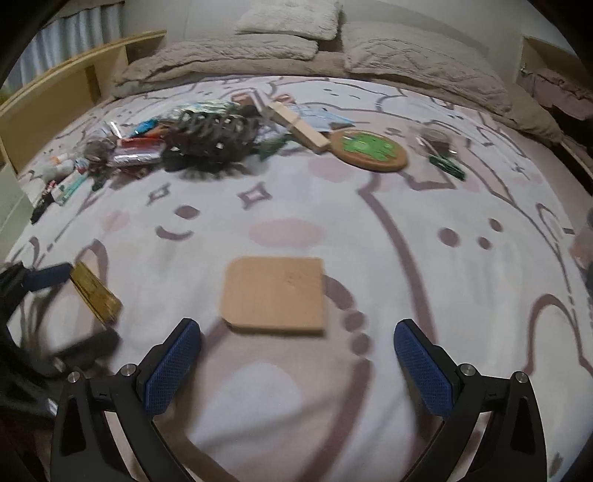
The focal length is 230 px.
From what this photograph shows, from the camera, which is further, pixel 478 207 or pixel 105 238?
pixel 478 207

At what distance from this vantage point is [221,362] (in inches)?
3.90

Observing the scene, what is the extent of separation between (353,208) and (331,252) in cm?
4.9

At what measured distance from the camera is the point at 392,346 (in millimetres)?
104

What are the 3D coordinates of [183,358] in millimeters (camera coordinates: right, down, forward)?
(-51, 46, 85)

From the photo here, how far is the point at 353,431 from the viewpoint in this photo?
0.259 ft

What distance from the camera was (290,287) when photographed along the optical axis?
11.9cm

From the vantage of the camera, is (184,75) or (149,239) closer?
(149,239)

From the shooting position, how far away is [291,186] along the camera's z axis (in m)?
0.186

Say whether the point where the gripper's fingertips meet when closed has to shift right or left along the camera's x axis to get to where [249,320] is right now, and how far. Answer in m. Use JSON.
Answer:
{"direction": "left", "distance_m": 0.025}

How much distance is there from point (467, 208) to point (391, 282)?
137 mm

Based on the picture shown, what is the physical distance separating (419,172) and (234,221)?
0.644ft

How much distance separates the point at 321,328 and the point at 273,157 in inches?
7.08

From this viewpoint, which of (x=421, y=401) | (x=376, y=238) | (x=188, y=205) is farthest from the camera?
(x=188, y=205)

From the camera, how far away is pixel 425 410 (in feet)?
0.268

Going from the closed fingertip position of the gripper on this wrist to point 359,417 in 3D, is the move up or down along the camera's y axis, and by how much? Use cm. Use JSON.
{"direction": "down", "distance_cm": 3.8}

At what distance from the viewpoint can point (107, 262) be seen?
5.31 inches

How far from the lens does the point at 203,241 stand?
147mm

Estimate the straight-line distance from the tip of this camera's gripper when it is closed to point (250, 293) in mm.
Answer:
33

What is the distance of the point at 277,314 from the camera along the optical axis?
0.110 m

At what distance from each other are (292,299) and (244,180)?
0.125 meters

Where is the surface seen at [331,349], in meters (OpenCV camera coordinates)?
(0.016, 0.046, 0.105)

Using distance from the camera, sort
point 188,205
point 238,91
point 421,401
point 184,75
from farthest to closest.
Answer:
point 184,75
point 238,91
point 188,205
point 421,401

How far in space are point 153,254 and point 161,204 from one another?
6.0 centimetres

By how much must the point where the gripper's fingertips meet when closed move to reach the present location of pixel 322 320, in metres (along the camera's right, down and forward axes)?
(0.011, -0.004, -0.021)

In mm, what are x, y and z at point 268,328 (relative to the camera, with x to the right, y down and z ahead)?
(-15, 36, 107)
